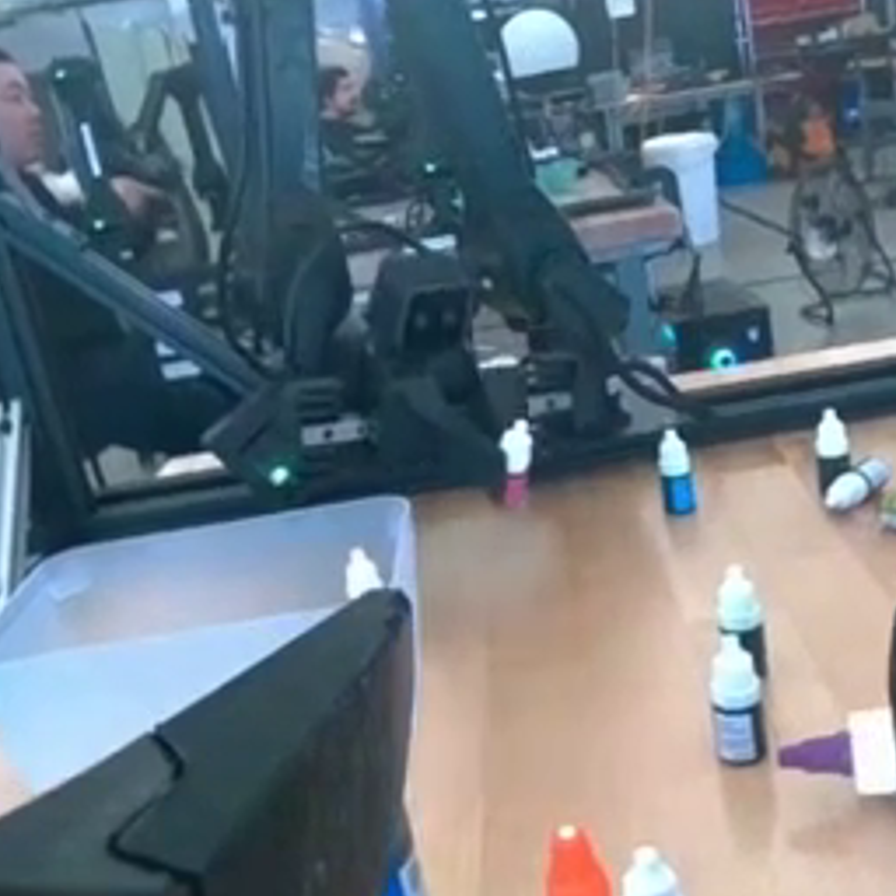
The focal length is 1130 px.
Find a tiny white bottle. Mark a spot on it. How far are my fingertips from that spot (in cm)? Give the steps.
Where the fingertips would meet: at (664, 658), depth ≈ 10.9 cm
Tiny white bottle: at (740, 698), depth ≈ 41.0 cm
Forward = object depth - fingertip depth = 41.0 - 10.9 = 30.1 cm
Right of the fingertips ≈ 5.7 cm
Down from the fingertips ≈ 6.6 cm
Total distance = sqrt(forward^2 + right^2 + down^2) = sqrt(30.1^2 + 5.7^2 + 6.6^2) = 31.3 cm
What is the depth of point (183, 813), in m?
0.065
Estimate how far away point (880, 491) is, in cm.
63.6
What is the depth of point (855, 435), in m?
0.736
